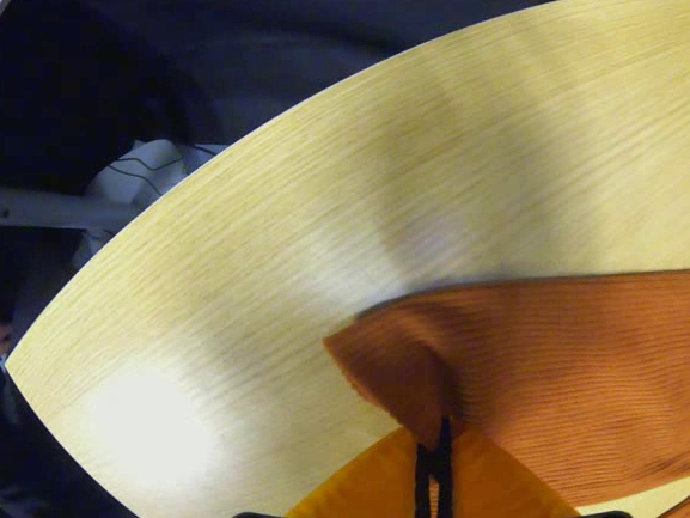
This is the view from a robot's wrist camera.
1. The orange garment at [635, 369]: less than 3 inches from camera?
Nope.
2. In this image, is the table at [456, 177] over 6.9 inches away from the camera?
Nope.
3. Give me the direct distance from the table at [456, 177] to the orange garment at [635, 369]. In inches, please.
4.9 inches.
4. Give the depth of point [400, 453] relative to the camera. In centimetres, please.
10.8 centimetres.
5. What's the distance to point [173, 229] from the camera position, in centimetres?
15.0 centimetres.
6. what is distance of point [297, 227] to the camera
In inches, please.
5.7 inches.
